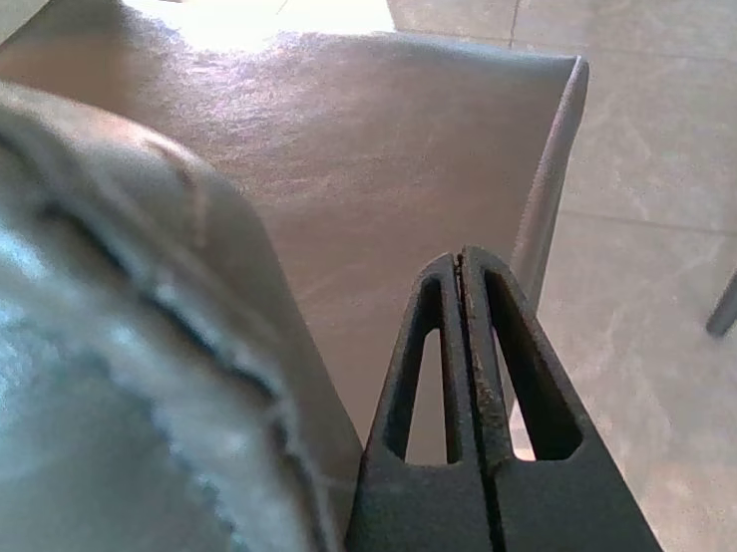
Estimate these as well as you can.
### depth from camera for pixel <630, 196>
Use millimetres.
1257 millimetres

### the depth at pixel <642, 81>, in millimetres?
1529 millimetres

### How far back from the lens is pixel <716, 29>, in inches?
65.8 inches

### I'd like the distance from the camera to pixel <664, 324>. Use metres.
1.039 metres

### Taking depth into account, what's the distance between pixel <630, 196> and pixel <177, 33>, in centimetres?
104.7 centimetres

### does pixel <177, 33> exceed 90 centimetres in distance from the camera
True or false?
false

